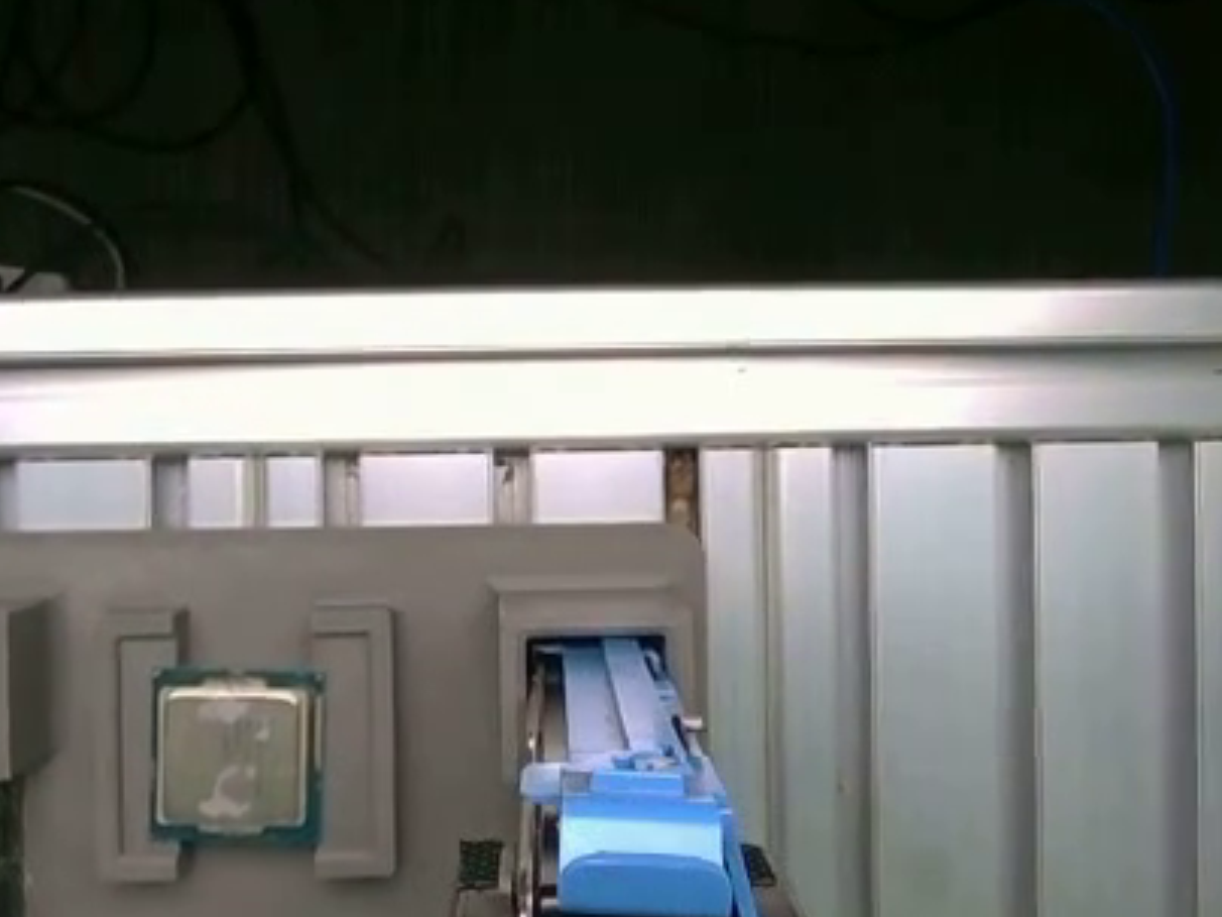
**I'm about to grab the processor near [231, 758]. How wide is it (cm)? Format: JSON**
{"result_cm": 3.6}

